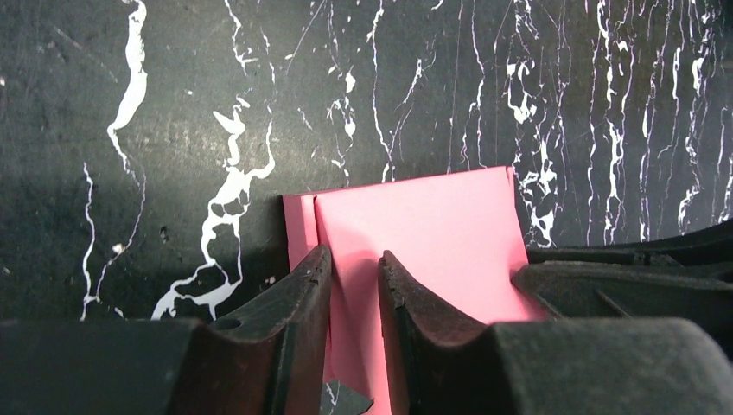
From the look of it, the spot at pixel x=617, y=151 is three hundred twenty-two millimetres from the camera.
Seen from the camera, the spot at pixel x=283, y=116 lies at a depth of one hundred sixty-eight millimetres.
The spot at pixel x=112, y=233 has a depth from the camera of one hundred thirty-seven millimetres.
Relative to the camera, the spot at pixel x=137, y=46 sits at a depth of one hundred thirty-seven millimetres.
The spot at pixel x=373, y=372 sits one hundred forty-eight millimetres from the camera.
Measured point to point, the spot at pixel x=617, y=151 and the spot at pixel x=584, y=103 are sixty-five millimetres apart.
